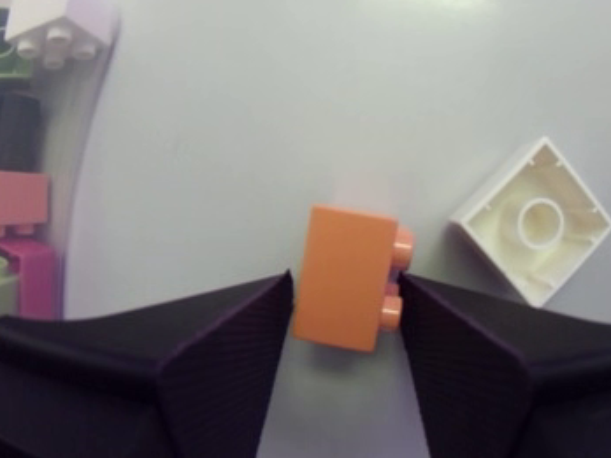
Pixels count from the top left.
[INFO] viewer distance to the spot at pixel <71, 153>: 130 mm
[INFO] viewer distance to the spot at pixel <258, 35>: 118 mm
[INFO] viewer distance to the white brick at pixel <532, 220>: 90 mm
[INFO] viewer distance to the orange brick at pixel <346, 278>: 94 mm
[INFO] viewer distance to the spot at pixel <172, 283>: 130 mm
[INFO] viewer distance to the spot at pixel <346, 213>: 96 mm
